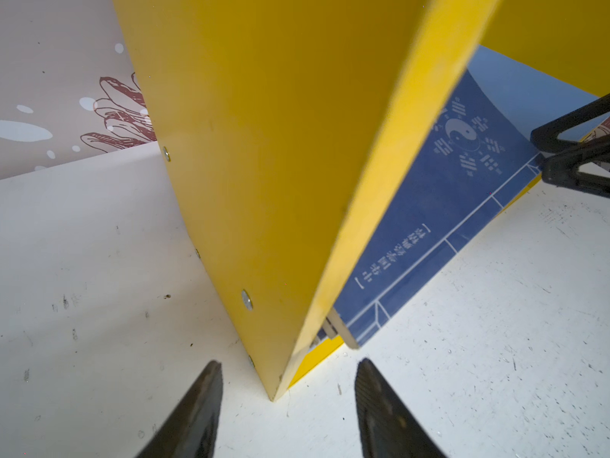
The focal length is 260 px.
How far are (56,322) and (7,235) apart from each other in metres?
0.14

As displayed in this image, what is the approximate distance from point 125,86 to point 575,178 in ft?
1.61

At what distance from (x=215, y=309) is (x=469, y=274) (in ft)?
1.02

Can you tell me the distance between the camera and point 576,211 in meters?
0.45

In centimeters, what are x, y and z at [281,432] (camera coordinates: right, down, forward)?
(-2.0, 15.9, 21.9)

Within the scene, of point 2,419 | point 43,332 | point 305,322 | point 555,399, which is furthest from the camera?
point 555,399

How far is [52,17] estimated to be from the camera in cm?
27.0

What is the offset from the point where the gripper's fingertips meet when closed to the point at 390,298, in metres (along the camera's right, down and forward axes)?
(0.040, -0.024, 0.008)

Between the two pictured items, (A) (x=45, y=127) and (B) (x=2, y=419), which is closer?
(B) (x=2, y=419)

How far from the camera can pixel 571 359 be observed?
29.8 centimetres

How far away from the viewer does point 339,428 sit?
0.746ft

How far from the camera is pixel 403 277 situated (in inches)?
4.28

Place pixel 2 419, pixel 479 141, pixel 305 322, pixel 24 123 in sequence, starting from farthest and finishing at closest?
pixel 24 123 → pixel 2 419 → pixel 479 141 → pixel 305 322

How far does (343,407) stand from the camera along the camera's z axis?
9.32 inches

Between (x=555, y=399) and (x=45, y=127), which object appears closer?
(x=555, y=399)

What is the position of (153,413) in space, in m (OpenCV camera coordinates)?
(-0.128, 0.144, 0.211)

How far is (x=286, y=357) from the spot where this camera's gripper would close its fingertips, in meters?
0.02

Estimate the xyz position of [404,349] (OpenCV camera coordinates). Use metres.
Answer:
(0.101, 0.116, 0.276)

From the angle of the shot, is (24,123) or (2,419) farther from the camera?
(24,123)

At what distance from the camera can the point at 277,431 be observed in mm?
219

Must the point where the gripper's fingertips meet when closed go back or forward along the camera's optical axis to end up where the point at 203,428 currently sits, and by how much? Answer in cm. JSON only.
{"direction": "back", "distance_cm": 2.1}

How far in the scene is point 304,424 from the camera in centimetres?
22.5

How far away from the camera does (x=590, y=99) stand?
0.35 meters

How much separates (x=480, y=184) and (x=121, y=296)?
32.4 centimetres

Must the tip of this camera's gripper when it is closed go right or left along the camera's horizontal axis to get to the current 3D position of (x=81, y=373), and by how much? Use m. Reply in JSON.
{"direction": "left", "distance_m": 0.191}

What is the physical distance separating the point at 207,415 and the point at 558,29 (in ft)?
1.80

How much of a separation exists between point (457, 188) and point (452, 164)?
0.054ft
